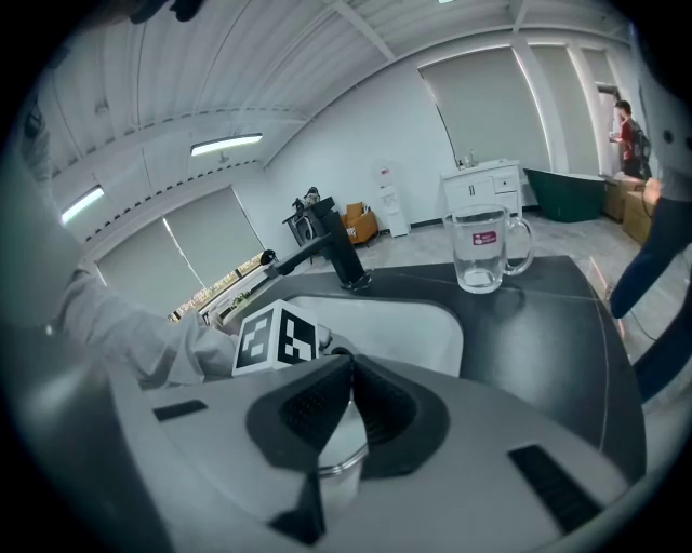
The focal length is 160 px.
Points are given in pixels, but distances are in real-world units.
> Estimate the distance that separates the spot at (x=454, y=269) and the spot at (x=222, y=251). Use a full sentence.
The segment joining the spot at (x=454, y=269) and the spot at (x=222, y=251) has a length of 4210 millimetres.
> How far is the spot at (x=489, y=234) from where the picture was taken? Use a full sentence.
In camera coordinates, the spot at (x=489, y=234) has a depth of 136 millimetres.
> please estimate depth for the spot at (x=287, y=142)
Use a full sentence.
In camera coordinates, the spot at (x=287, y=142) has a depth of 2811 millimetres.
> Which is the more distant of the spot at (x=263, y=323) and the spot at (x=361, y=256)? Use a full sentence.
Seen from the camera, of the spot at (x=263, y=323) and the spot at (x=361, y=256) the further one is the spot at (x=361, y=256).
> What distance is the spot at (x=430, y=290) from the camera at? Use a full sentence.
The range from the camera to the spot at (x=430, y=290) is 227 millimetres.
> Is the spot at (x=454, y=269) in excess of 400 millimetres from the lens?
no
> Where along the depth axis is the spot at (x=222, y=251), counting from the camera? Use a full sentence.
The camera sees the spot at (x=222, y=251) at a depth of 3066 millimetres.
